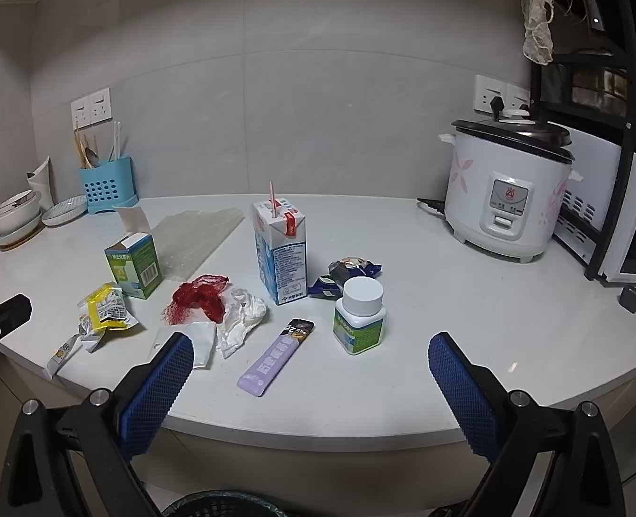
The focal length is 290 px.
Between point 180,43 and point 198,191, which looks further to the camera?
point 198,191

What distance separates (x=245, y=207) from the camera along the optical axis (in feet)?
1.961

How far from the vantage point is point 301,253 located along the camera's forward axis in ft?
1.044

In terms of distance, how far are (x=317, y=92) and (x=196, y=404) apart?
586 mm

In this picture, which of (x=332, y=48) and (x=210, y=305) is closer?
(x=210, y=305)

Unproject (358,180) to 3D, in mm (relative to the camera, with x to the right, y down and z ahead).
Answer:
(92, -176, 641)

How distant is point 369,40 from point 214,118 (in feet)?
1.247

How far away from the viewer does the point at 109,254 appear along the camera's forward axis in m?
0.301

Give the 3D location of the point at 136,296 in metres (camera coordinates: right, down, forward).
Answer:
(-0.242, 0.052, 0.333)

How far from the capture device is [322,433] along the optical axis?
0.666 feet

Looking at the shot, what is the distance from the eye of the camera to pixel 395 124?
568 mm

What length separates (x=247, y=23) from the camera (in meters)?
0.456

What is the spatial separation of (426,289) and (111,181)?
0.728 m

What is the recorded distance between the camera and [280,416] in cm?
21.6

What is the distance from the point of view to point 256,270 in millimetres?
400

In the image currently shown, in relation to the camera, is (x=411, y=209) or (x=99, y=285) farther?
(x=411, y=209)

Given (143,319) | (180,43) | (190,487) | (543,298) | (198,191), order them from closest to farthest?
(143,319) < (543,298) < (190,487) < (180,43) < (198,191)

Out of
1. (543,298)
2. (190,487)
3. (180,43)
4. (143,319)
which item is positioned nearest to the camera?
(143,319)

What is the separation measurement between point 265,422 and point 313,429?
40 millimetres

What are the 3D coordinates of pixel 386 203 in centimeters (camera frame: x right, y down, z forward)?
(15.3, -12.3, 63.0)

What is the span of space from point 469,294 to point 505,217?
14.0 centimetres

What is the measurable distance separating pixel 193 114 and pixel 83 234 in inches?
14.89

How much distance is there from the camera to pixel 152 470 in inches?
16.05
